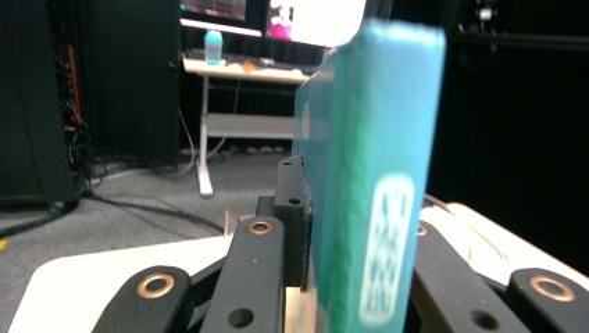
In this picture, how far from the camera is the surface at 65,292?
About 33.9 centimeters.
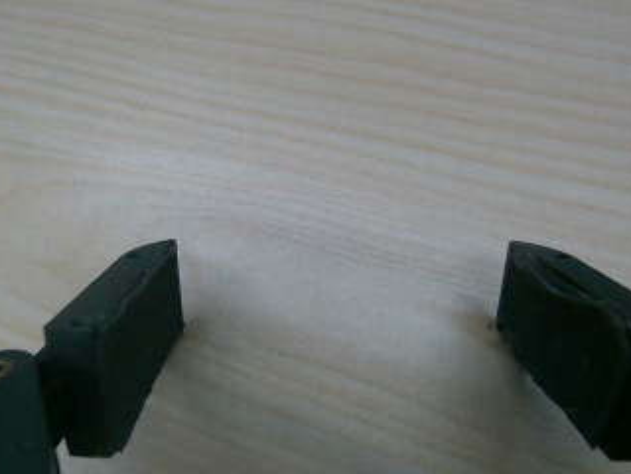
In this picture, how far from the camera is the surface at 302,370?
About 9.9 centimeters.
